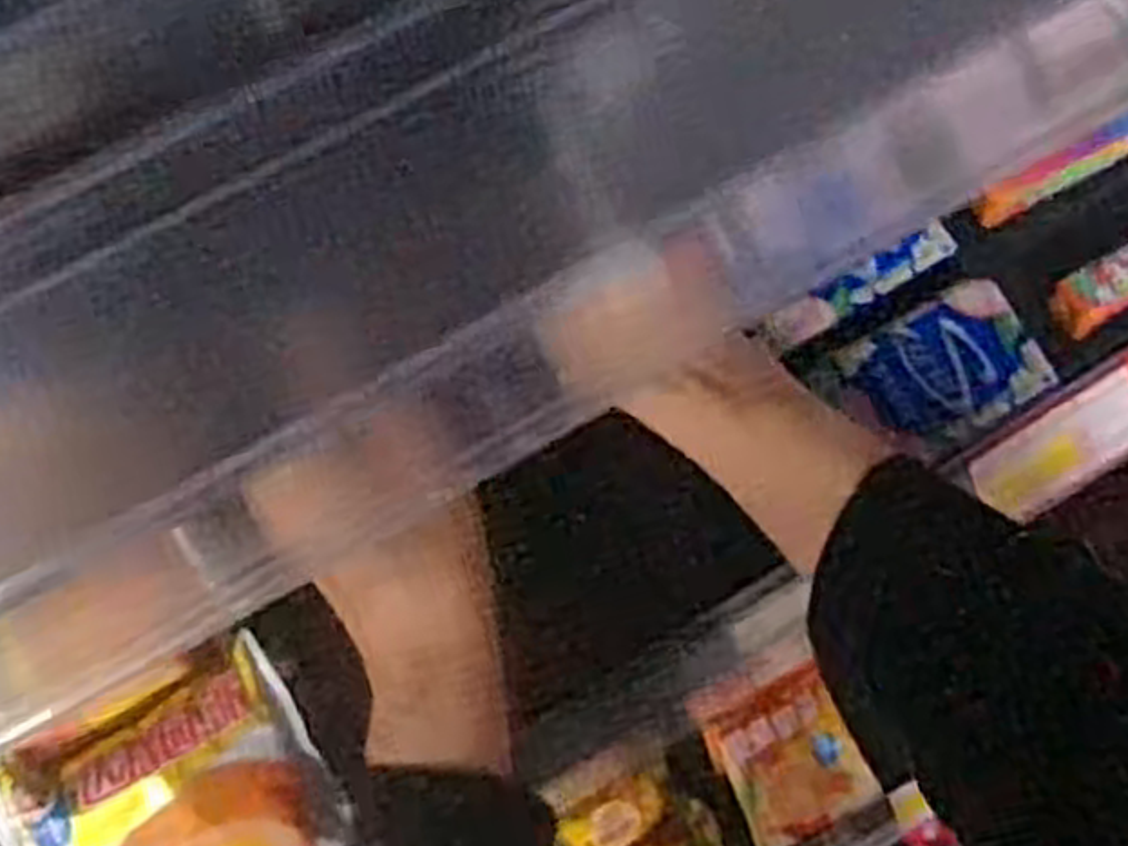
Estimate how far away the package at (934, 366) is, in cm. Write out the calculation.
Opposite edges: (866, 416), (1023, 321)
Real size ≈ 6.6 cm
Apparent size = √((1023 − 866)² + (416 − 321)²) = 184 px
Focal length ≈ 1320 px
Distance from the camera = focal length × real size ÷ apparent size = 1320 × 6.6 ÷ 184 = 47.3 cm
